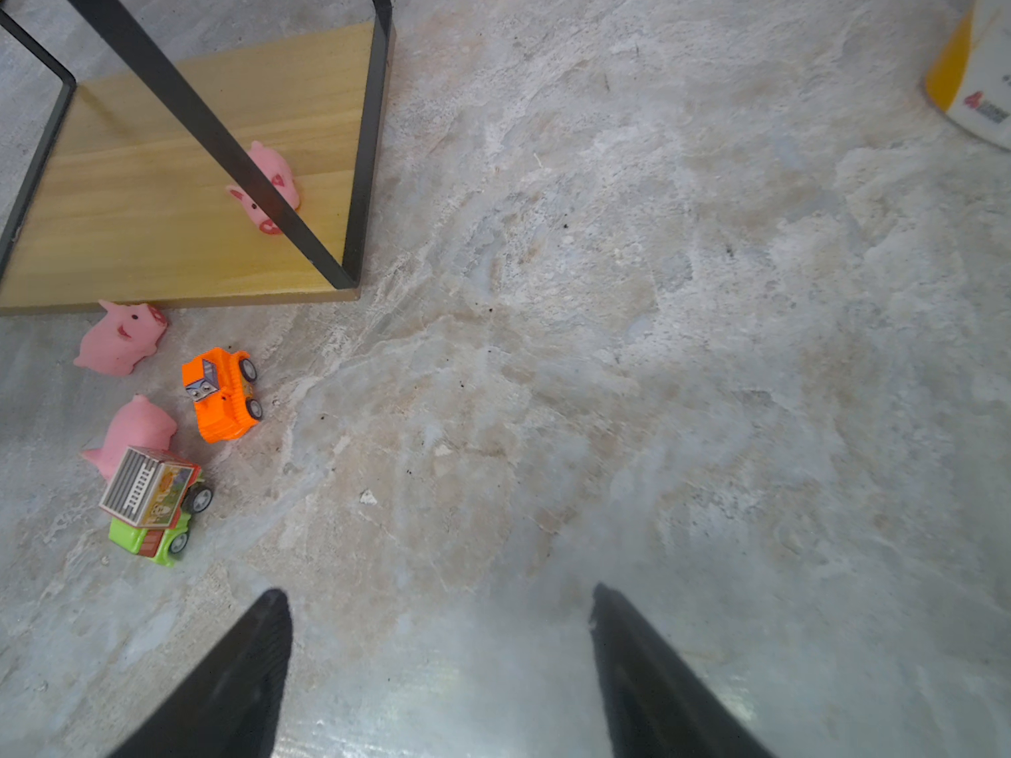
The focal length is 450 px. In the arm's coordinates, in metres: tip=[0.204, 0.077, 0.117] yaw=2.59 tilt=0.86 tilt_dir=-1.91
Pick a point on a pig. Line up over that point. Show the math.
Pig: pixel (122, 338)
Going straight down, the gripper lands at: (496, 576)
Offset right in the picture ≈ -0.207 m
Offset up in the picture ≈ 0.118 m
Picture right, in the arm's axes = (cos(yaw), sin(yaw)) = (cos(2.59), sin(2.59)) = (-0.852, 0.524)
Picture up, in the arm's axes = (-sin(yaw), cos(yaw)) = (-0.524, -0.852)
Move = offset right · picture right + offset up · picture up = -0.207 · (-0.852, 0.524) + 0.118 · (-0.524, -0.852) = (0.115, -0.209) m
Target = tip + move = (0.204, 0.077) + (0.115, -0.209) = (0.319, -0.132) m
Length of the move = √(0.115² + (-0.209)²) = 0.239 m
Lined up already (within 0.02 m)? 0.239 ≥ 0.02, so no
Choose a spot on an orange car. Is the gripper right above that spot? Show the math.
Orange car: pixel (219, 377)
Going straight down, the gripper lands at: (496, 576)
Offset right in the picture ≈ -0.137 m
Offset up in the picture ≈ 0.089 m
Picture right, in the arm's axes = (cos(yaw), sin(yaw)) = (cos(2.59), sin(2.59)) = (-0.852, 0.524)
Picture up, in the arm's axes = (-sin(yaw), cos(yaw)) = (-0.524, -0.852)
Move = offset right · picture right + offset up · picture up = -0.137 · (-0.852, 0.524) + 0.089 · (-0.524, -0.852) = (0.070, -0.148) m
Target = tip + move = (0.204, 0.077) + (0.070, -0.148) = (0.274, -0.071) m
Length of the move = √(0.070² + (-0.148)²) = 0.164 m
Lined up (within 0.02 m)? 0.164 ≥ 0.02, so no
